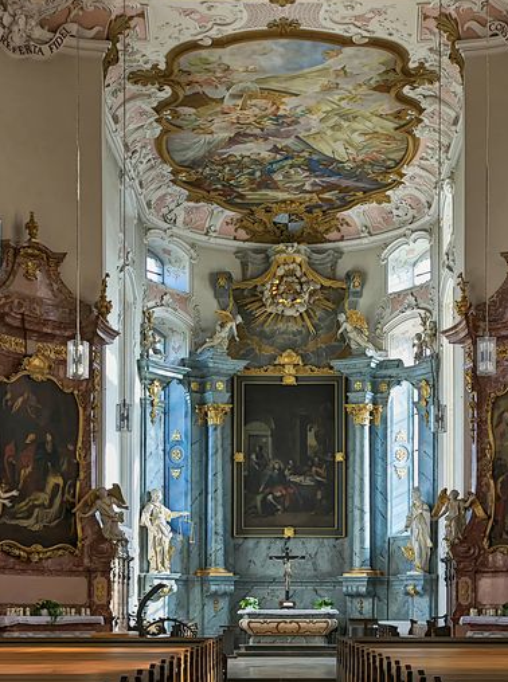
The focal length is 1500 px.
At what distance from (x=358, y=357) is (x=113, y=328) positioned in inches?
378

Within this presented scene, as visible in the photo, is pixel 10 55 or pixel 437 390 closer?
pixel 10 55

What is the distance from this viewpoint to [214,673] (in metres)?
16.4

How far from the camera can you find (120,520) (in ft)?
62.3

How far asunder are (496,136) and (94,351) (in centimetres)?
591

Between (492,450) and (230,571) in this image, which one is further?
(230,571)

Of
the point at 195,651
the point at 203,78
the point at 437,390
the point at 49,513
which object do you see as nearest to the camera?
the point at 195,651

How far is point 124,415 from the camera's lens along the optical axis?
751 inches

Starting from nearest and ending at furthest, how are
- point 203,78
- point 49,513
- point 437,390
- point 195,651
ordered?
1. point 195,651
2. point 49,513
3. point 203,78
4. point 437,390

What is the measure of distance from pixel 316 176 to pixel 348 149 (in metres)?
1.58

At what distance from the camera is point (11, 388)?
18024mm

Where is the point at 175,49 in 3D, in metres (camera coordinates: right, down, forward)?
(-1.10, -4.11, 21.15)

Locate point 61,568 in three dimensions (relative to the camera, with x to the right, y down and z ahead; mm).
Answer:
(-2349, 2776, 18284)

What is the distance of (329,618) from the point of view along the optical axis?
1061 inches

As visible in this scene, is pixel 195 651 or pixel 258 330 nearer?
pixel 195 651

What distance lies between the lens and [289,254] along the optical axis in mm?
30155

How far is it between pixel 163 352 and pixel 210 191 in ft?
11.7

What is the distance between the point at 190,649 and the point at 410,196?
16078 millimetres

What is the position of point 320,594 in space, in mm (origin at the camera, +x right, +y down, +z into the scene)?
(1320, 5026, 29657)

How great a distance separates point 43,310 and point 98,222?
70.3 inches

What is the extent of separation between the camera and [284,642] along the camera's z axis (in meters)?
26.4

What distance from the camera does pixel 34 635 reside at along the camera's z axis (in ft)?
54.4

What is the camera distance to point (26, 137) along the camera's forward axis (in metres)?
19.0
